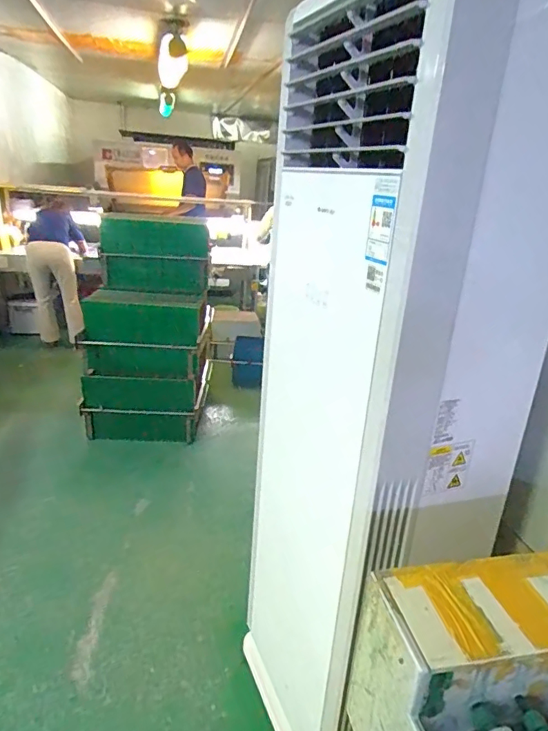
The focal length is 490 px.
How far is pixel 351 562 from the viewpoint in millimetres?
997

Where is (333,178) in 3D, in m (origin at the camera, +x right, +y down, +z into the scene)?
(0.122, -0.376, 0.985)

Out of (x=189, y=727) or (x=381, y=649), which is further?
(x=189, y=727)

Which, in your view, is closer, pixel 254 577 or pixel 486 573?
pixel 486 573

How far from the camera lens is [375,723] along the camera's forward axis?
63.2 centimetres

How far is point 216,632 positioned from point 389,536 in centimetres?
114.3

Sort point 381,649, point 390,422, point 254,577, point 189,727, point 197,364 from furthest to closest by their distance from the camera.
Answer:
point 197,364 → point 254,577 → point 189,727 → point 390,422 → point 381,649

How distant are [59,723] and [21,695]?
17.0 centimetres

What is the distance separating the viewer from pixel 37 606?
6.343ft

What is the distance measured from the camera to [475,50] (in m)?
0.675

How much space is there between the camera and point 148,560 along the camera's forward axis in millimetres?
2199

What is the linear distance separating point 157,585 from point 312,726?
824 millimetres

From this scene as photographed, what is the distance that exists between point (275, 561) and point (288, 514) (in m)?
0.173

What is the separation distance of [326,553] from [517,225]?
1289 mm

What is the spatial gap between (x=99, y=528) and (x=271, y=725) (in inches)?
49.70

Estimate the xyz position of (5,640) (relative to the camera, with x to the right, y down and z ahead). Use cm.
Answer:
(-94.9, 97.8, 177.6)

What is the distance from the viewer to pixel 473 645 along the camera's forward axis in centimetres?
55.1

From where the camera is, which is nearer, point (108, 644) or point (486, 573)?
point (486, 573)

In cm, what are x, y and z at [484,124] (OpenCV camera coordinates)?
(31.3, -35.6, 71.7)

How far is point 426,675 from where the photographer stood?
526 mm

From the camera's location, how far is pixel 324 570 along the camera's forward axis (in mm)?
1713

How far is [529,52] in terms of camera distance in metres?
0.711

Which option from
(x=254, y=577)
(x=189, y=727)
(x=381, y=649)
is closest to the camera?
(x=381, y=649)
